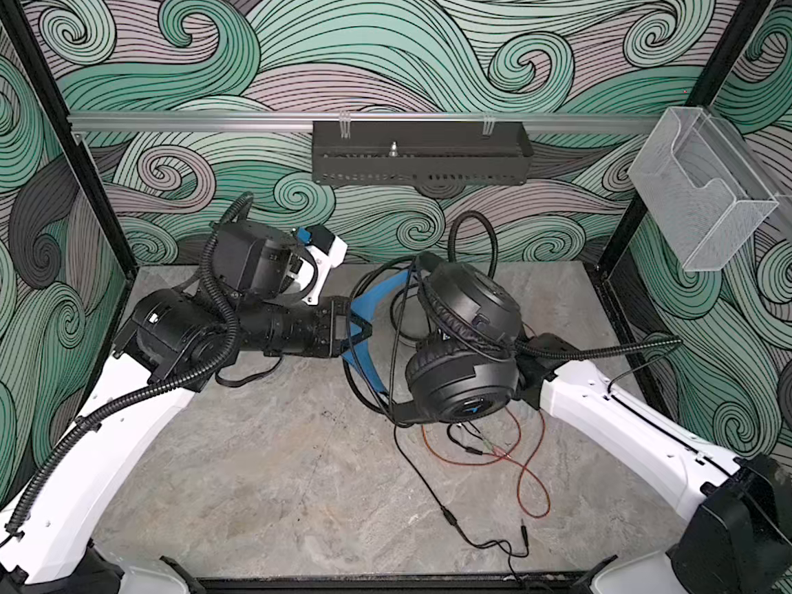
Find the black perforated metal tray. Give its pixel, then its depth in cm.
(425, 153), 98.3 cm
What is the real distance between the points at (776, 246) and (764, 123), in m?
0.208
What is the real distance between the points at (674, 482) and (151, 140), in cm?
103.9
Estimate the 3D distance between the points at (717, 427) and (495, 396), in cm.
74.5
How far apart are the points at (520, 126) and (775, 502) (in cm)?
74.5
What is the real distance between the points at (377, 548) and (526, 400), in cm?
39.8
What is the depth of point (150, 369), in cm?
40.1
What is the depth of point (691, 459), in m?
0.454
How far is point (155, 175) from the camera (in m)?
1.100
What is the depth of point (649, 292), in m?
1.127
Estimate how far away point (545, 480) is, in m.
0.901
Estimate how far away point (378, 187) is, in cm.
110.8
